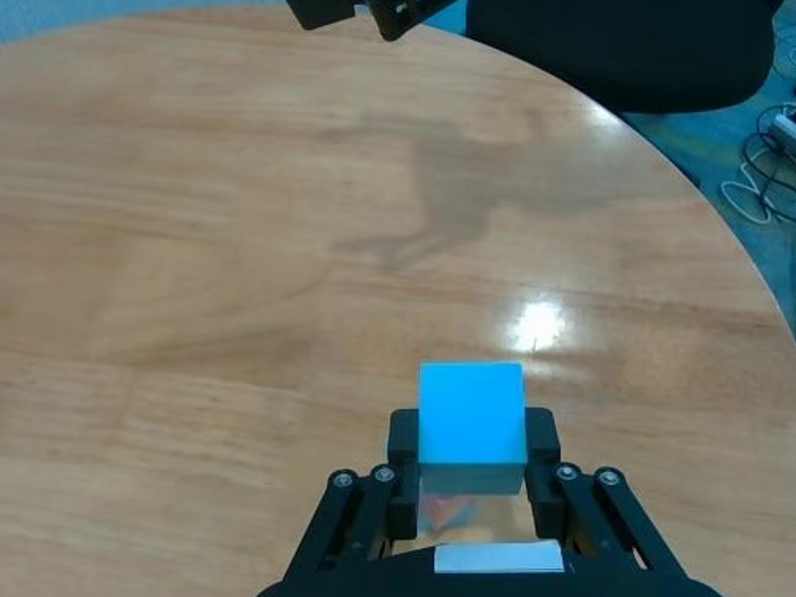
Is the blue block's width under 0.06 meters?
(A) No (B) Yes
Answer: B
Give me the depth of the blue block.
(A) 0.164 meters (B) 0.303 meters (C) 0.089 meters (D) 0.560 meters
Answer: A
